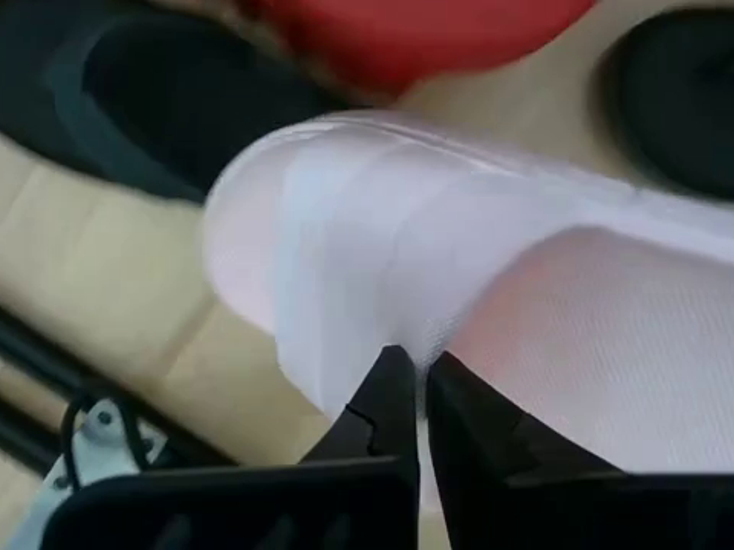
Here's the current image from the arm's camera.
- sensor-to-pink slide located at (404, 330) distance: 118 millimeters
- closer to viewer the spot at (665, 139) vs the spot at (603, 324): The spot at (603, 324)
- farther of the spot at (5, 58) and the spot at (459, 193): The spot at (5, 58)
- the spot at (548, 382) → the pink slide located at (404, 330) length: 63 millimeters
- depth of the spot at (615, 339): 152 millimeters
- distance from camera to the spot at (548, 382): 153 millimeters
